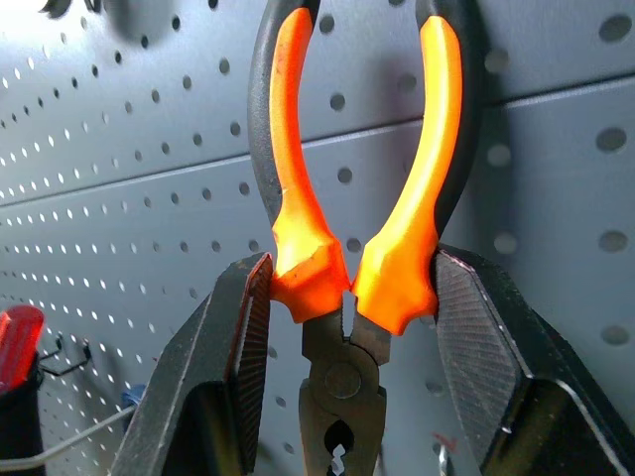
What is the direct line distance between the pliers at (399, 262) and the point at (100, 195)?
About 20.5 cm
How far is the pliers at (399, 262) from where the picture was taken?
About 8.6 cm
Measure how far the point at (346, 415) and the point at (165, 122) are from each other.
About 15.3 cm
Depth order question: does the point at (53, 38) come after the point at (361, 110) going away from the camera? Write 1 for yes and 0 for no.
1
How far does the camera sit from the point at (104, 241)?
About 24.1 cm
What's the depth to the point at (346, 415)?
About 9.1 cm
